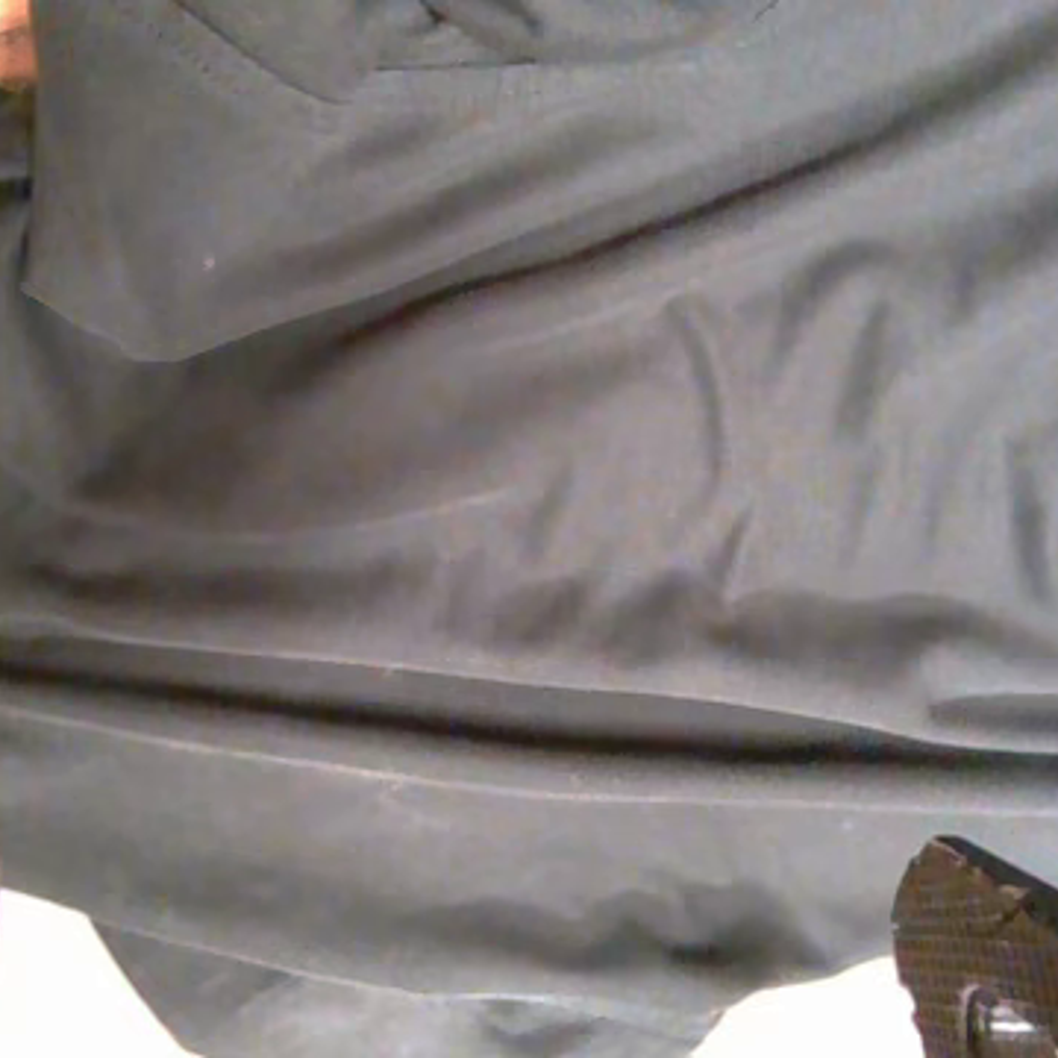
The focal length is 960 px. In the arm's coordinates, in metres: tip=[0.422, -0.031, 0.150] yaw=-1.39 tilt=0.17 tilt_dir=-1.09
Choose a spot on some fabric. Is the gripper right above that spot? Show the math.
Fabric: at (480, 592)
Spot straight below the gripper: (351, 419)
Offset right in the image ≈ 0.034 m
Offset up in the image ≈ -0.052 m
Image right, in the arm's axes = (cos(yaw), sin(yaw)) = (cos(-1.39), sin(-1.39)) = (0.180, -0.984)
Image up, in the arm's axes = (-sin(yaw), cos(yaw)) = (0.984, 0.180)
Move = offset right · image right + offset up · image up = 0.034 · (0.180, -0.984) + (-0.052) · (0.984, 0.180) = (-0.045, -0.043) m
Target = tip + move = (0.422, -0.031) + (-0.045, -0.043) = (0.377, -0.074) m
Distance to move = √((-0.045)² + (-0.043)²) = 0.062 m
Lined up (within 0.02 m)? 0.062 ≥ 0.02, so no
